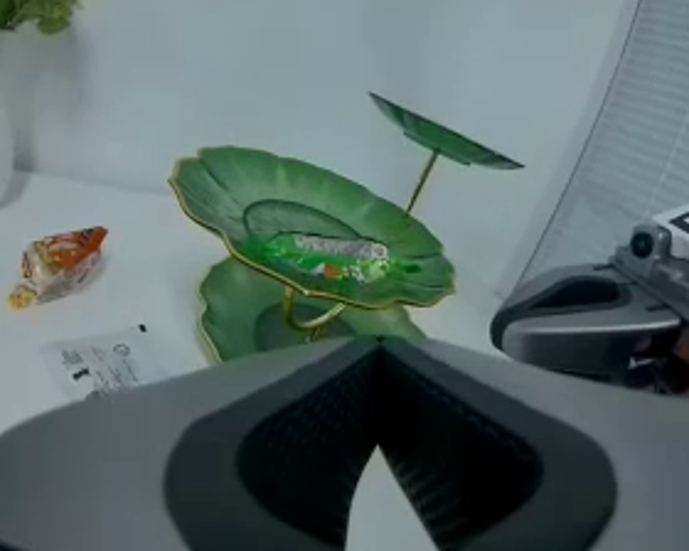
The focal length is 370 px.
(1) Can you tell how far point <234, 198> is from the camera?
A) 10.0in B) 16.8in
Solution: A)
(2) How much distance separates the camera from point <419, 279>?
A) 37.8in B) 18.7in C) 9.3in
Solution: C)
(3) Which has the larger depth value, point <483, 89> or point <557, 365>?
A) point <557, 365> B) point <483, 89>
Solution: B)
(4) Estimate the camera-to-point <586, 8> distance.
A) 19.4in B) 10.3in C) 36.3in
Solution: A)
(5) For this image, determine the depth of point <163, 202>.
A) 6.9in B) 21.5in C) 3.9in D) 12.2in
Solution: B)
